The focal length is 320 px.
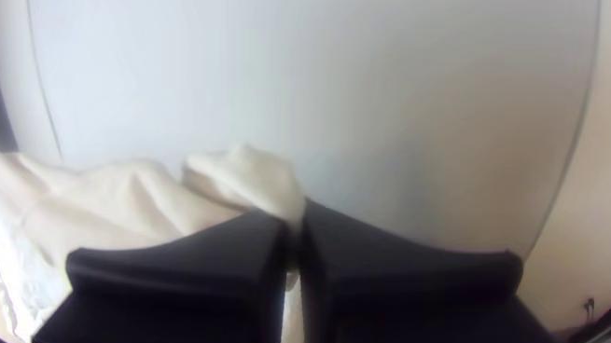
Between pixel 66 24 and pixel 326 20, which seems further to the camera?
pixel 66 24

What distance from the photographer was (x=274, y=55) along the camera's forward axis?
699 millimetres

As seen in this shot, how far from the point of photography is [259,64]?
0.719 meters

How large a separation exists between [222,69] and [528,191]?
88.3cm

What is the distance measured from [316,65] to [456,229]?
598 millimetres

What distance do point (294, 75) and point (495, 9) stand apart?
0.486 m

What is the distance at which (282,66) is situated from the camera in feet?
2.327

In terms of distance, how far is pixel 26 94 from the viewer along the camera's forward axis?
3.390ft

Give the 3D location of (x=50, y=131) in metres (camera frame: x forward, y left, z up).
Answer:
(1.093, 1.134, 0.128)

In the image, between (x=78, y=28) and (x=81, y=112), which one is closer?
(x=78, y=28)

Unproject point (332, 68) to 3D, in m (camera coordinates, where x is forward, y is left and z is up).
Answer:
(0.685, -0.061, 0.227)

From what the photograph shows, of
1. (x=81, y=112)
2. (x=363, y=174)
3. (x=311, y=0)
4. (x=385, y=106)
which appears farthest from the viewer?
(x=81, y=112)

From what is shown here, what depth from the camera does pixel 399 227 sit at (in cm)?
87.5

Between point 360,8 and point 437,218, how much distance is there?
58.3 centimetres

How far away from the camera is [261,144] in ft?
2.723

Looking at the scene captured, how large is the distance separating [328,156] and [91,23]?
0.841 m

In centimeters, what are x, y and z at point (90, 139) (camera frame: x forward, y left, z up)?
(101.4, 81.4, 9.3)

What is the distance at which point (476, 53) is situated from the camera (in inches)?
23.22

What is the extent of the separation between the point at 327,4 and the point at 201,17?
31.3 cm

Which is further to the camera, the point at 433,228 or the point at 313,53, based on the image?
the point at 433,228

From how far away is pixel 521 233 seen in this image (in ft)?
2.632

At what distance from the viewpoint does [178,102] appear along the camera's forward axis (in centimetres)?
82.5

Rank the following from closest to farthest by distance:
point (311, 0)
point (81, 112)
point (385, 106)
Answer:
point (311, 0)
point (385, 106)
point (81, 112)
